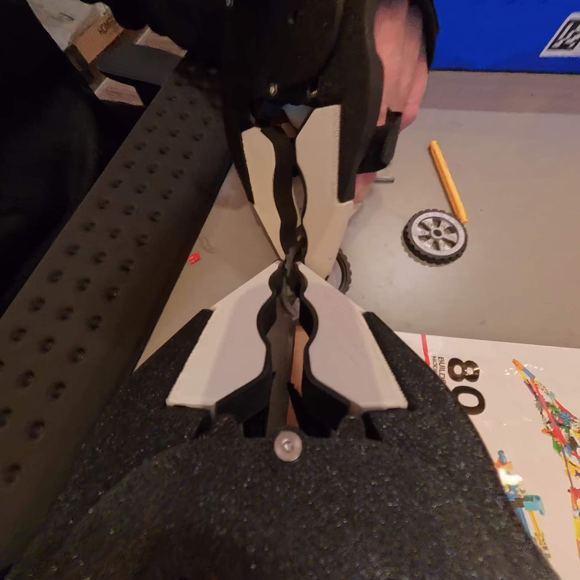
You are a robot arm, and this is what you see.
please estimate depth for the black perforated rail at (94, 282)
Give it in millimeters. 173 mm.
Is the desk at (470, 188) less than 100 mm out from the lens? No.
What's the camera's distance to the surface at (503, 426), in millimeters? 140 mm.
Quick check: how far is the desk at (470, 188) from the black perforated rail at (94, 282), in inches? 12.0 in.
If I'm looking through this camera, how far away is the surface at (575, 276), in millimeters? 176 mm.
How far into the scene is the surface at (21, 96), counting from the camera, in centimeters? 20.8 cm.
